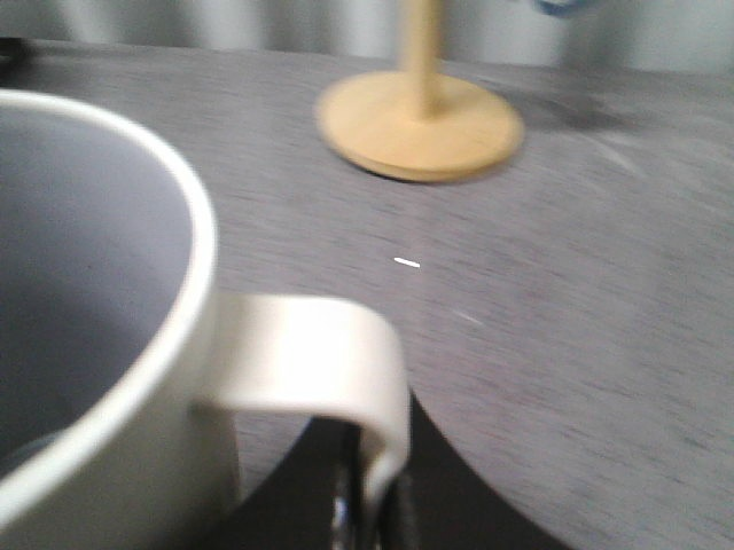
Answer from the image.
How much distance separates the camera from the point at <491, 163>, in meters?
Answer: 0.335 m
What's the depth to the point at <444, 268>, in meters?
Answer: 0.273 m
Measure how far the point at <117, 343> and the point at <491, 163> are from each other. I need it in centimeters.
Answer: 25.5 cm
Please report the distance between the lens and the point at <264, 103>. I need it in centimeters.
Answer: 41.1 cm
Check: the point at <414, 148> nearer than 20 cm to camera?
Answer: no
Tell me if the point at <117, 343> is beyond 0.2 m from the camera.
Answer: no
